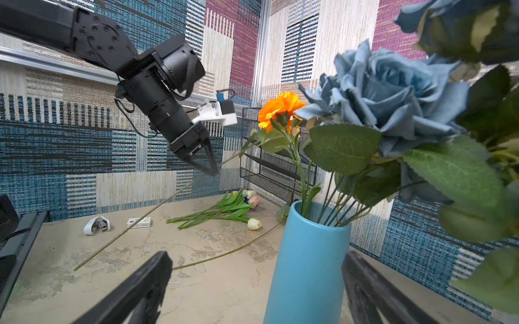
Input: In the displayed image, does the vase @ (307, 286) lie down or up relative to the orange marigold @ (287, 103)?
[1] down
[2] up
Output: 1
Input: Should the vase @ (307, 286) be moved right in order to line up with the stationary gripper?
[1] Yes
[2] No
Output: 2
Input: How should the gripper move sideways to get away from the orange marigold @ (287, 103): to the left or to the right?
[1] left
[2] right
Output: 1
